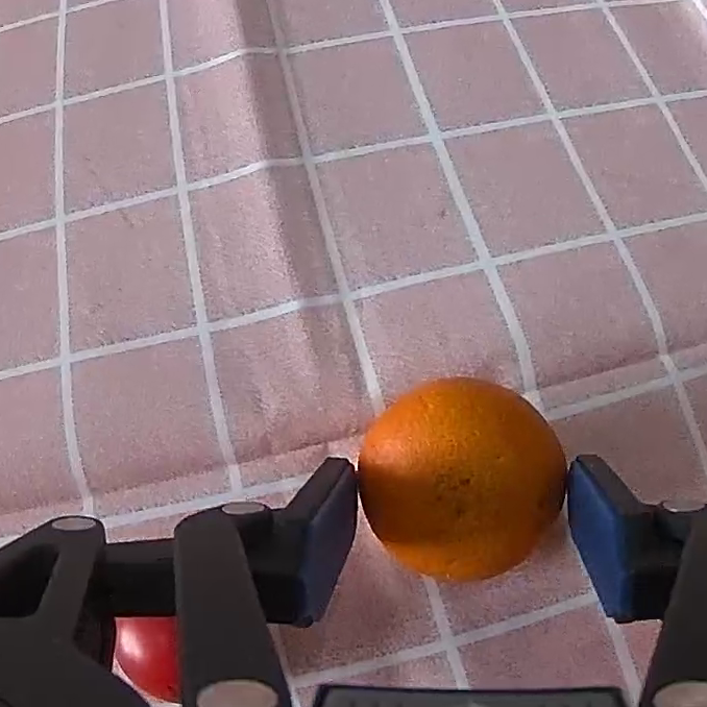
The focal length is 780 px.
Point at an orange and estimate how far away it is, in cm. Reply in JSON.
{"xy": [461, 461], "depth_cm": 14.1}
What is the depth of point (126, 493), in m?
0.17
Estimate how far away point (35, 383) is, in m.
0.18
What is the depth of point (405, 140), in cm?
23.1
